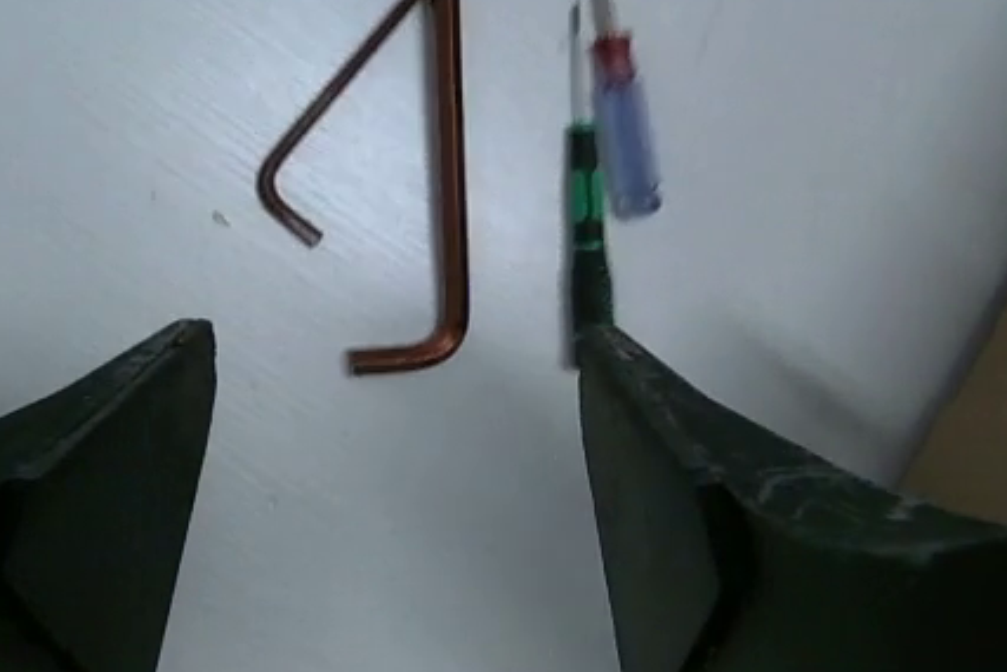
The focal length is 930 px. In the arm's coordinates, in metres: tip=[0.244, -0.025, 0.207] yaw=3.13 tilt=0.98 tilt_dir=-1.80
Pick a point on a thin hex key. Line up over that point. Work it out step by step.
Thin hex key: at (305, 229)
Spot straight below the gripper: (247, 315)
Offset right in the picture ≈ 0.021 m
Offset up in the picture ≈ 0.031 m
Picture right, in the arm's axes = (cos(yaw), sin(yaw)) = (cos(3.13), sin(3.13)) = (-1.000, 0.012)
Picture up, in the arm's axes = (-sin(yaw), cos(yaw)) = (-0.012, -1.000)
Move = offset right × picture right + offset up × picture up = 0.021 × (-1.000, 0.012) + 0.031 × (-0.012, -1.000) = (-0.021, -0.031) m
Goal = tip + move = (0.244, -0.025) + (-0.021, -0.031) = (0.223, -0.056) m
Length of the move = √((-0.021)² + (-0.031)²) = 0.037 m
Lined up to begin with (within 0.02 m)? 0.037 ≥ 0.02, so no
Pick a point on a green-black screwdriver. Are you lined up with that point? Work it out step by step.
Green-black screwdriver: at (588, 300)
Spot straight below the gripper: (247, 315)
Offset right in the picture ≈ 0.130 m
Offset up in the picture ≈ 0.005 m
Picture right, in the arm's axes = (cos(yaw), sin(yaw)) = (cos(3.13), sin(3.13)) = (-1.000, 0.012)
Picture up, in the arm's axes = (-sin(yaw), cos(yaw)) = (-0.012, -1.000)
Move = offset right × picture right + offset up × picture up = 0.130 × (-1.000, 0.012) + 0.005 × (-0.012, -1.000) = (-0.130, -0.003) m
Goal = tip + move = (0.244, -0.025) + (-0.130, -0.003) = (0.114, -0.028) m
Length of the move = √((-0.130)² + (-0.003)²) = 0.130 m
Lined up (within 0.02 m)? 0.130 ≥ 0.02, so no
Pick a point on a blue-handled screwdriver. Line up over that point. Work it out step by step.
Blue-handled screwdriver: at (619, 88)
Spot straight below the gripper: (247, 315)
Offset right in the picture ≈ 0.145 m
Offset up in the picture ≈ 0.090 m
Picture right, in the arm's axes = (cos(yaw), sin(yaw)) = (cos(3.13), sin(3.13)) = (-1.000, 0.012)
Picture up, in the arm's axes = (-sin(yaw), cos(yaw)) = (-0.012, -1.000)
Move = offset right × picture right + offset up × picture up = 0.145 × (-1.000, 0.012) + 0.090 × (-0.012, -1.000) = (-0.146, -0.088) m
Goal = tip + move = (0.244, -0.025) + (-0.146, -0.088) = (0.098, -0.113) m
Length of the move = √((-0.146)² + (-0.088)²) = 0.170 m
Lined up to begin with (within 0.02 m)? 0.170 ≥ 0.02, so no
